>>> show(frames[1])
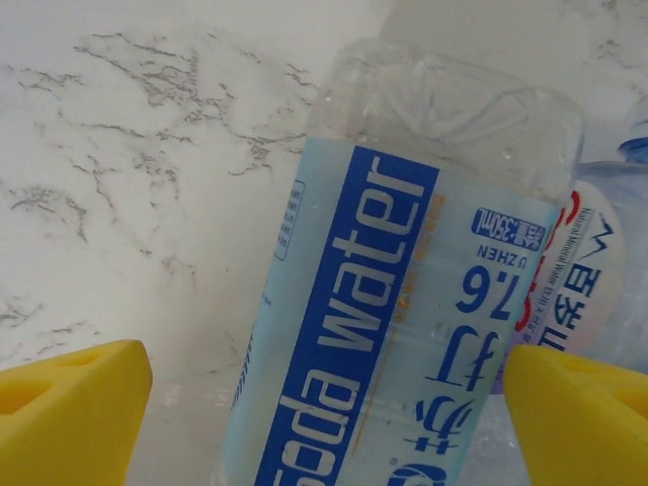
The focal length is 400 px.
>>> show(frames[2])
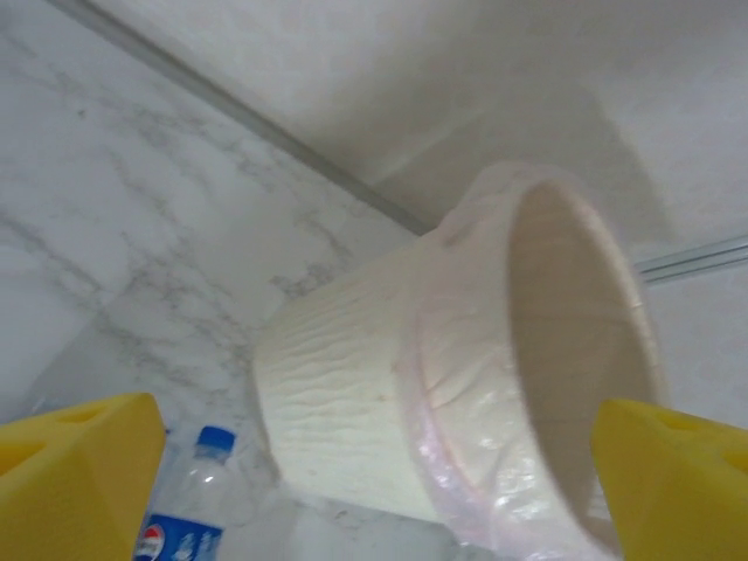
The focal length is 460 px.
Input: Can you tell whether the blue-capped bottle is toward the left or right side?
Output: Left
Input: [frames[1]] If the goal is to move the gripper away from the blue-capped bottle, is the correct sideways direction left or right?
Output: Left
